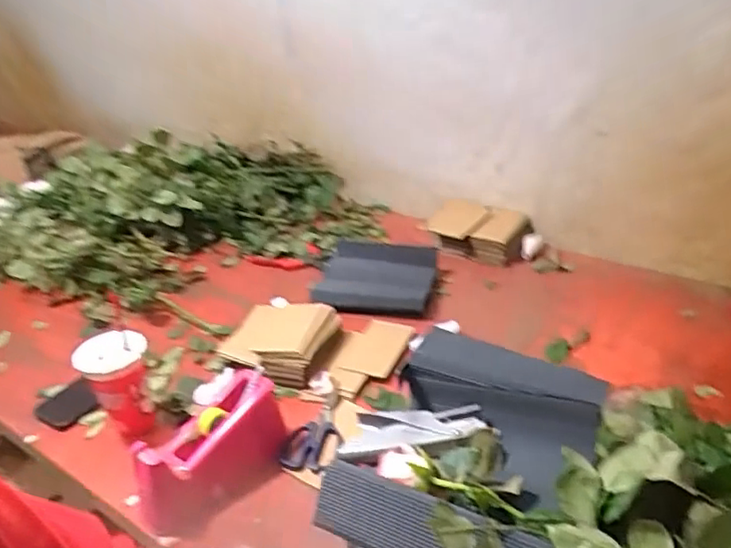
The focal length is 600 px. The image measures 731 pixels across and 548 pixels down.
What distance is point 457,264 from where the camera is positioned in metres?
1.265

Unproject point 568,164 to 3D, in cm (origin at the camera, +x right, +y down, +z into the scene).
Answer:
(41.7, -22.4, 123.8)

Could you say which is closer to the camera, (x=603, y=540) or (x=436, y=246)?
(x=603, y=540)

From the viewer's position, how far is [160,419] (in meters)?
0.896

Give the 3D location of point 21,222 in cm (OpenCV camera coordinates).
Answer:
(-75.3, -11.2, 133.8)

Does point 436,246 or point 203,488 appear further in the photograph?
point 436,246

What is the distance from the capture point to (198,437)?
755mm

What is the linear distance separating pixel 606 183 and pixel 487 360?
2.329ft

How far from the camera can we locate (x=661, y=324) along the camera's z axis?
3.325 ft

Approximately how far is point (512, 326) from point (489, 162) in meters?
0.397

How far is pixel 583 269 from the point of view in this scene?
4.021ft

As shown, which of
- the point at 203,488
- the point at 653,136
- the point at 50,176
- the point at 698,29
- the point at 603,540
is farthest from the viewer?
the point at 50,176

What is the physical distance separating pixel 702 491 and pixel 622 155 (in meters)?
0.823

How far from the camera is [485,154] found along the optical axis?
1310 millimetres

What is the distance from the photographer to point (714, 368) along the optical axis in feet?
2.887

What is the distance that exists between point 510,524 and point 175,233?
3.452ft

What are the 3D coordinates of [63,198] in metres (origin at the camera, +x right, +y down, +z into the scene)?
(-0.696, -0.173, 1.406)

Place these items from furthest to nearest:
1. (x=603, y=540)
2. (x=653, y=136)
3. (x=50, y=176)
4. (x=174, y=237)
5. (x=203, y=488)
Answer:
(x=50, y=176)
(x=174, y=237)
(x=653, y=136)
(x=203, y=488)
(x=603, y=540)

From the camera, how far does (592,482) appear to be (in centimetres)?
52.5

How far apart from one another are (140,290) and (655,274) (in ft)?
3.270

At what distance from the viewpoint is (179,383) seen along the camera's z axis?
97.2cm

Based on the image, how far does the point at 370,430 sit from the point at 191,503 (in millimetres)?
242

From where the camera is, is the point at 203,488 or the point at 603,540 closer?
the point at 603,540
